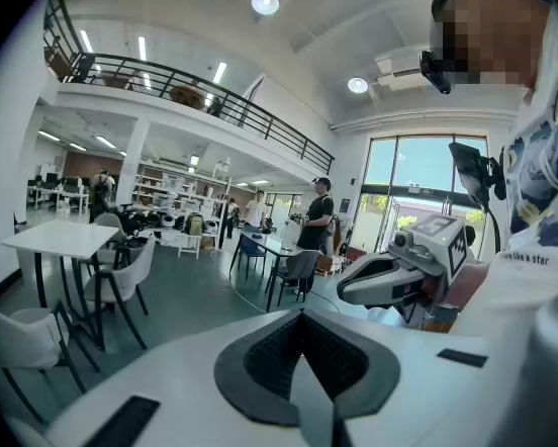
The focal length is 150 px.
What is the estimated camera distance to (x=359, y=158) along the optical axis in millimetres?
4459

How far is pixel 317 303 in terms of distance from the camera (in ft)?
6.787

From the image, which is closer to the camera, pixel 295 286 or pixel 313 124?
pixel 295 286

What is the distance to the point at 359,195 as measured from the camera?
4.431 meters

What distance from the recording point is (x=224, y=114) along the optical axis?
10.489 ft

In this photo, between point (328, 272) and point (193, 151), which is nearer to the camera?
point (328, 272)

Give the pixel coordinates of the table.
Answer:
(59,239)

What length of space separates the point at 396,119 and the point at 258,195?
4.467 metres

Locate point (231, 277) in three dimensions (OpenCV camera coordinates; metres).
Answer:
(-0.790, 0.882, 2.411)

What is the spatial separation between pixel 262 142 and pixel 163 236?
366.9 centimetres

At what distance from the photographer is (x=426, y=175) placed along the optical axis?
2942mm

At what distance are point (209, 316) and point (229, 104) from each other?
437.1 centimetres

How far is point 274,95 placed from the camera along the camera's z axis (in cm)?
380.5

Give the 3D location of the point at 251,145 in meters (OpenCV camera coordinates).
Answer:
(-0.682, -1.856, 3.453)

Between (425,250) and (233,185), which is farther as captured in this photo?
(233,185)

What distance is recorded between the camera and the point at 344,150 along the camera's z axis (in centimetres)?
494.8

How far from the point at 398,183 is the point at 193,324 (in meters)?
5.292

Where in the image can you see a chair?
[125, 271]

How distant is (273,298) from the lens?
2.015 meters
